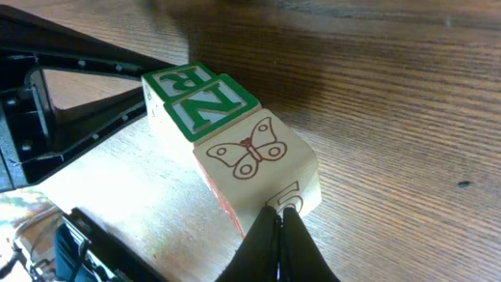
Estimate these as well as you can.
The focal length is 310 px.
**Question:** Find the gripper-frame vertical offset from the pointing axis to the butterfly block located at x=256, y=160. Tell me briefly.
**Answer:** 15 millimetres up.

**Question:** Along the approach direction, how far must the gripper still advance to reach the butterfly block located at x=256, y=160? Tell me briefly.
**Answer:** Close to 10 millimetres.

